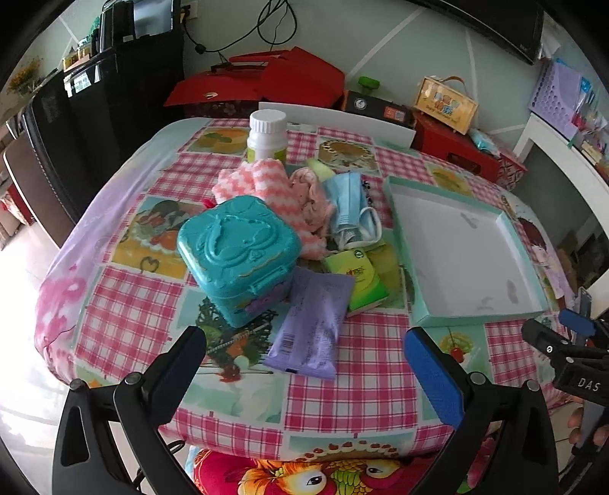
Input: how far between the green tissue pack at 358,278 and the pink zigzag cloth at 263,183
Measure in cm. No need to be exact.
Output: 13
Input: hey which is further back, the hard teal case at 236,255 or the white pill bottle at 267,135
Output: white pill bottle
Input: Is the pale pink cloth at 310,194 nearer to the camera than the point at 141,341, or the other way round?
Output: point at 141,341
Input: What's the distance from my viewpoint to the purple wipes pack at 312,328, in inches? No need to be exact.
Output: 8
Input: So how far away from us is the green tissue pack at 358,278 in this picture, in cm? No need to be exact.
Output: 23
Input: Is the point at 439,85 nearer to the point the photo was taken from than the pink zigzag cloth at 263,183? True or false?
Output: False
